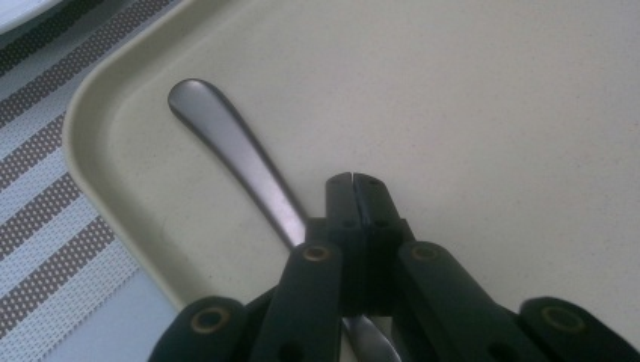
> Give me the depth of the surface at 207,104.
12.4 cm
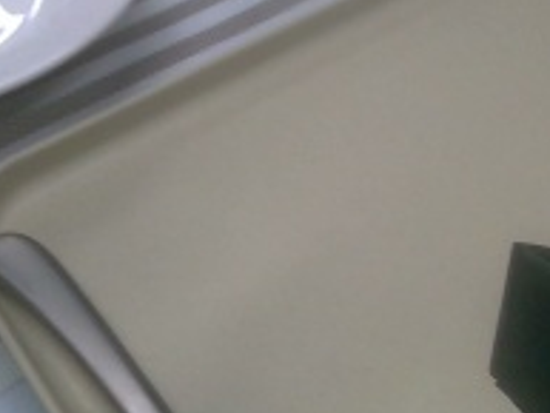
> Give me the depth of the surface at 64,149.
20.2 cm
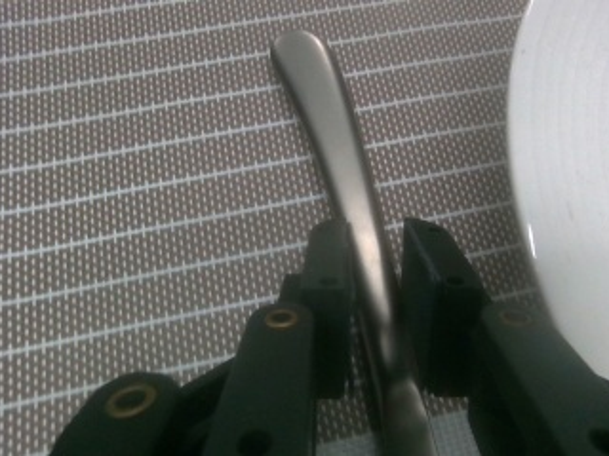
> Give me the depth of the surface at 569,177.
8.4 cm
